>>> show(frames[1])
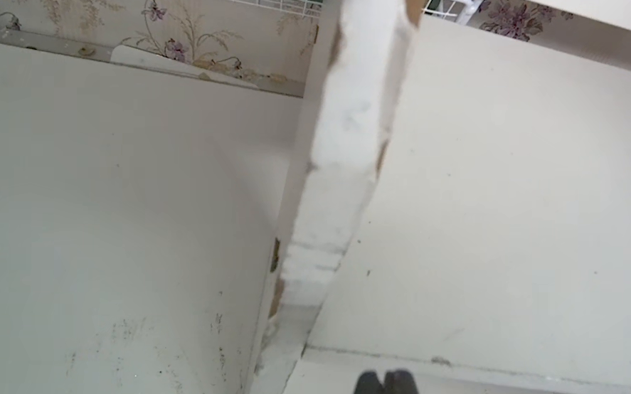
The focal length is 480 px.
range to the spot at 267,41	51.0 cm.
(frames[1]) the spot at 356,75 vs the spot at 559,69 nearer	The spot at 356,75.
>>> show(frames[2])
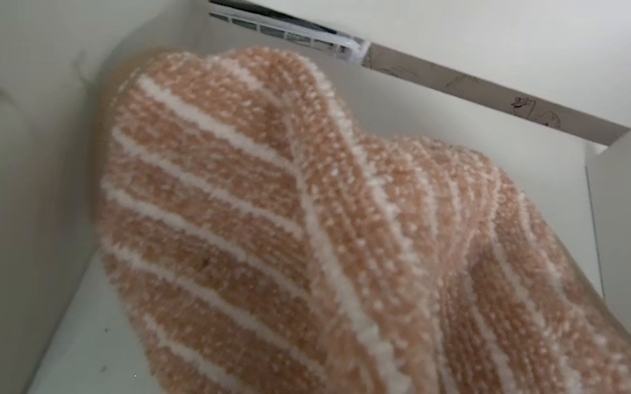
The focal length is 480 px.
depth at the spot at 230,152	11.8 cm.
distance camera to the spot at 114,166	12.6 cm.
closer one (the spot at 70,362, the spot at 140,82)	The spot at 140,82.
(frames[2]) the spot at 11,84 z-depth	9.7 cm.
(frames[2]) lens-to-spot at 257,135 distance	11.7 cm.
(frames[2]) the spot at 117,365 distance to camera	15.0 cm.
